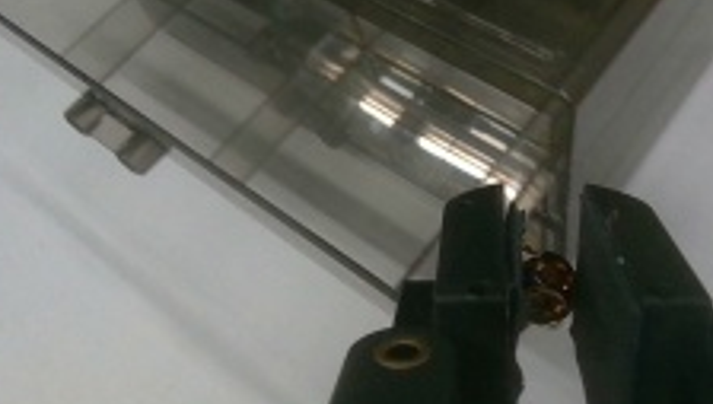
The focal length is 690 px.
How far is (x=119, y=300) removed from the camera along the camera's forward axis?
294 millimetres

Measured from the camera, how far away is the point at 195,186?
313 mm

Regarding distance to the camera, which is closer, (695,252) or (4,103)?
(695,252)

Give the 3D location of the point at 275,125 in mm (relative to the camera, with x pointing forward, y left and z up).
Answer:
(319, 35, 34)

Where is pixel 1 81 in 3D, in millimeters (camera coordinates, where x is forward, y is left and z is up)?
(373, 172, 59)

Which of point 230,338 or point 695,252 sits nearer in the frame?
point 695,252

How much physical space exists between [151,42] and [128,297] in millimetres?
137

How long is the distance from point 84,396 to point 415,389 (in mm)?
242

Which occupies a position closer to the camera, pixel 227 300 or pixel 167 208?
pixel 227 300

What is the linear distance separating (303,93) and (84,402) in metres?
0.15

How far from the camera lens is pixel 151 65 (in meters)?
0.35

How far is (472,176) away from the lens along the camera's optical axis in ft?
0.89

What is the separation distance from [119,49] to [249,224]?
132 millimetres

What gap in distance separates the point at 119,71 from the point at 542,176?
24.0 cm

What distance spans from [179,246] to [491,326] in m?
0.24

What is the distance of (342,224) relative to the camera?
28.6cm

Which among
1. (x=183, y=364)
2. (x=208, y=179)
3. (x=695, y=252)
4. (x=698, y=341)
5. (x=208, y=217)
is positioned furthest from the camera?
(x=208, y=217)

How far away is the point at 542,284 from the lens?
0.10 metres

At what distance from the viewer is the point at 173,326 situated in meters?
0.28

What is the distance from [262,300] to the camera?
0.912 ft

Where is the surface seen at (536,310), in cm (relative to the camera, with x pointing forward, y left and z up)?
(10.5, -2.8, -1.7)

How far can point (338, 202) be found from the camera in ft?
0.95

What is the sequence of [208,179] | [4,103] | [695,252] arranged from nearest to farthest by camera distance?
[208,179]
[695,252]
[4,103]
